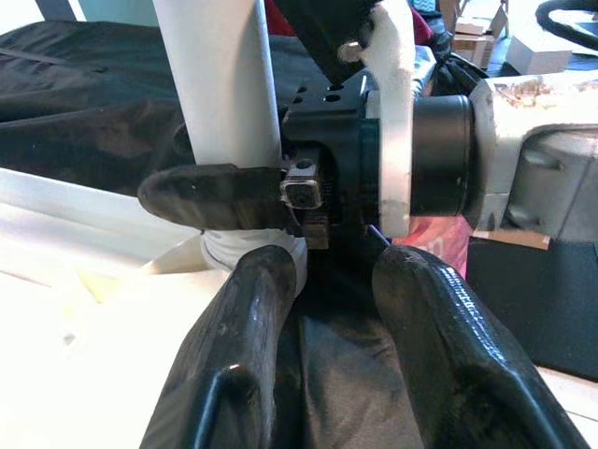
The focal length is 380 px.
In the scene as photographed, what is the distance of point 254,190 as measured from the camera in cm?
12.2

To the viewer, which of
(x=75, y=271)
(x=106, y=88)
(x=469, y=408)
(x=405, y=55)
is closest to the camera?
(x=469, y=408)

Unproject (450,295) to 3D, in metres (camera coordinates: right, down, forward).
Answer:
(0.027, 0.013, 0.069)

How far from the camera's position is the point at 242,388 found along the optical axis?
0.058 metres

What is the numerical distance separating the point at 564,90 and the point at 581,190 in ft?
0.097

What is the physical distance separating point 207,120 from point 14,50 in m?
0.473

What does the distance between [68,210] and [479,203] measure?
0.197m

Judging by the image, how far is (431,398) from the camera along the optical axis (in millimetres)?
66

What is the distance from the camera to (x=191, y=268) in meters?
0.164

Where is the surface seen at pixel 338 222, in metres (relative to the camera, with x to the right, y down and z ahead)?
(0.012, -0.001, 0.131)

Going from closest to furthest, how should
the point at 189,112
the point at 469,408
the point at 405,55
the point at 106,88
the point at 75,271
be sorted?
the point at 469,408, the point at 405,55, the point at 189,112, the point at 75,271, the point at 106,88

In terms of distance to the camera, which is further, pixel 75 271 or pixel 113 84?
pixel 113 84

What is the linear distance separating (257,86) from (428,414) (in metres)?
0.098

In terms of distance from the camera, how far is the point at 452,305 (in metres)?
0.066

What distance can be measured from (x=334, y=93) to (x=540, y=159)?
0.065 meters

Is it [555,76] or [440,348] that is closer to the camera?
[440,348]

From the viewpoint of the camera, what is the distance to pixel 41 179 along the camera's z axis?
199mm

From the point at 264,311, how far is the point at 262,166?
6.6cm

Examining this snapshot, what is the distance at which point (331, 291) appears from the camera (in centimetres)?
17.4

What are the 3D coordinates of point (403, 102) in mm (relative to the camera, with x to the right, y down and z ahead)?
(27, -33, 102)

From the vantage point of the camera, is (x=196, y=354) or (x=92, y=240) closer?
(x=196, y=354)

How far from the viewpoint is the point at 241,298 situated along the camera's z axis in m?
0.071

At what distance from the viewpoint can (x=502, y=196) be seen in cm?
11.8
